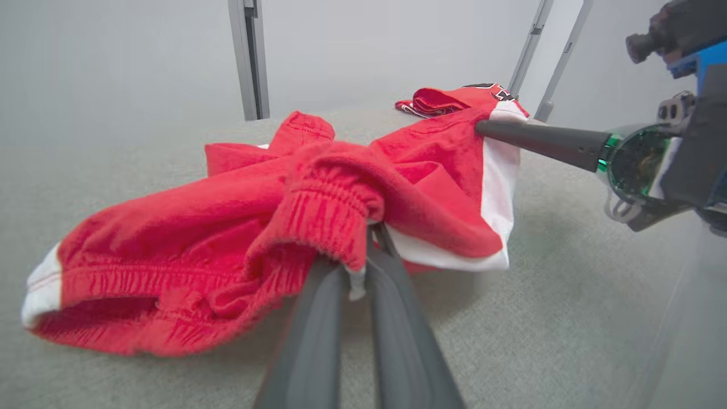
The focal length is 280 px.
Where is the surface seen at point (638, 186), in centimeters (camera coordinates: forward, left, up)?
(14.4, -14.6, 0.6)

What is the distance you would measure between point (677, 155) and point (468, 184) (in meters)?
0.11

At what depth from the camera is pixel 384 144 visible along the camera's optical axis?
24.9 centimetres

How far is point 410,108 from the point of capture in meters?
0.47

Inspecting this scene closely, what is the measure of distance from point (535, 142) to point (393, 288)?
0.17 m

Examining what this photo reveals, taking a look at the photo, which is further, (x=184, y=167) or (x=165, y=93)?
(x=165, y=93)

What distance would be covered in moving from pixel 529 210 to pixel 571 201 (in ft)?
0.22

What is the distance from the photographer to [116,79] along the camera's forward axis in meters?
0.50

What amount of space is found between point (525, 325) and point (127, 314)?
0.788ft

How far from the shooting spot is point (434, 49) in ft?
2.79

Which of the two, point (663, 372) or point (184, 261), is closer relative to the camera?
point (184, 261)

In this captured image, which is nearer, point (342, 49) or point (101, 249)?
point (101, 249)

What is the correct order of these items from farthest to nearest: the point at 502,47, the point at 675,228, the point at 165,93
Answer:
the point at 502,47 → the point at 165,93 → the point at 675,228

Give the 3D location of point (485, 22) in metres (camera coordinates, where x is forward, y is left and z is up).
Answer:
(0.887, -0.393, 0.571)

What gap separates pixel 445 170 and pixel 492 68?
3.398 feet

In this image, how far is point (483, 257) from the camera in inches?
5.71

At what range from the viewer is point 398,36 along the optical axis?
759 mm

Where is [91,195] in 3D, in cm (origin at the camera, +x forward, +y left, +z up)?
(22.1, 22.6, 0.2)

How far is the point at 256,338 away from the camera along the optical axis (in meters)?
0.15

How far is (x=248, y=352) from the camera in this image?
0.487ft

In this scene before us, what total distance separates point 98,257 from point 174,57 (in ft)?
1.82

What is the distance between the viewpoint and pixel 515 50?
1.02m

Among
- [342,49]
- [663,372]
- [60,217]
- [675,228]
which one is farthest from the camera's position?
[342,49]
